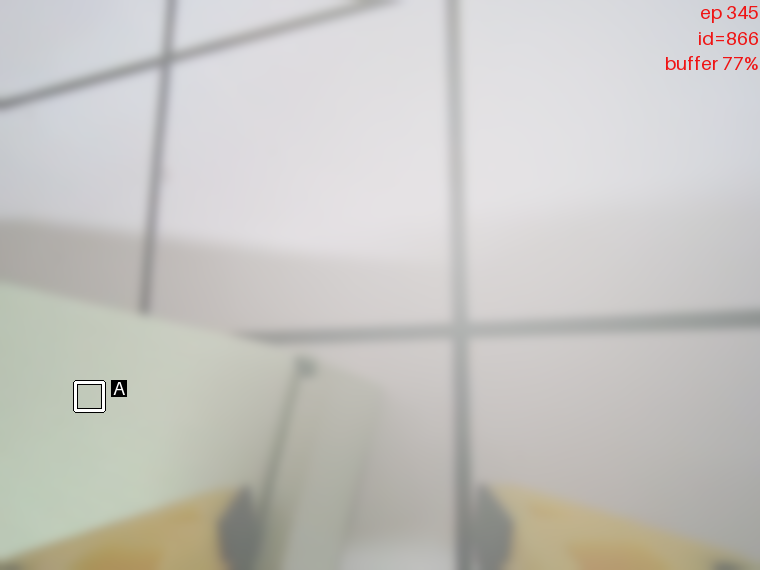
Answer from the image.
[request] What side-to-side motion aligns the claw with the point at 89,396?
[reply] Left: 6.1 cm
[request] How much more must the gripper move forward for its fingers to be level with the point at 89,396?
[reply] 2.8 cm
